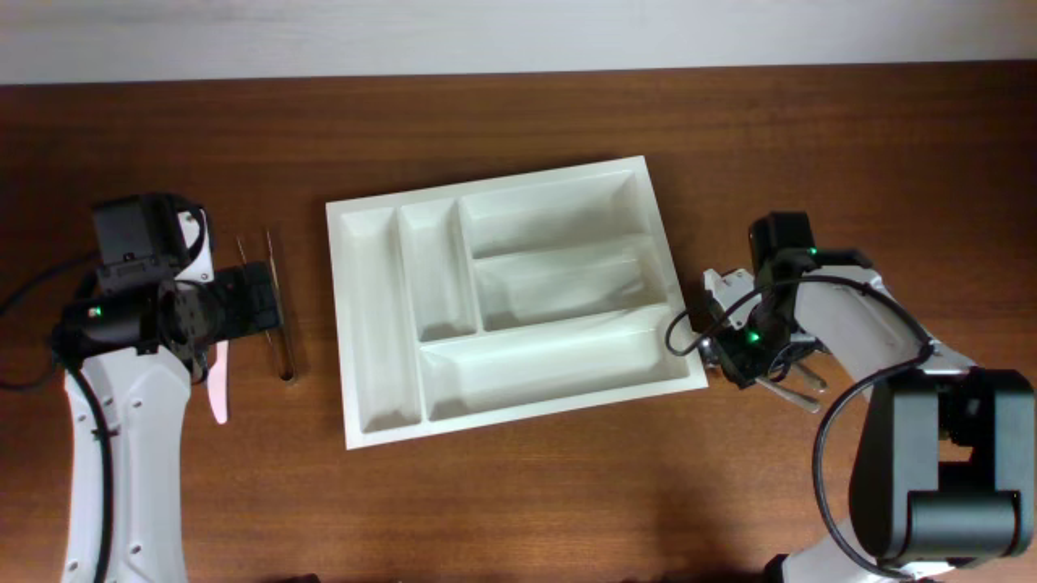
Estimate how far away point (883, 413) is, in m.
0.47
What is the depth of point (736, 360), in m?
0.82
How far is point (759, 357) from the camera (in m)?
0.81
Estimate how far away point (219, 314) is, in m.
0.66
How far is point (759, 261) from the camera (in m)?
0.77
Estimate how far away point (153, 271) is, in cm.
55.7
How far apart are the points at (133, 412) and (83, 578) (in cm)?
10.0
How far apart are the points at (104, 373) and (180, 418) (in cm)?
5.7
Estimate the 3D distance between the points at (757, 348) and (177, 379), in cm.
57.6
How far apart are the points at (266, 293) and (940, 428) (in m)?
0.58
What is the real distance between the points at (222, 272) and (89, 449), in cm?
26.1
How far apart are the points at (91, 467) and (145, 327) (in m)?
0.10
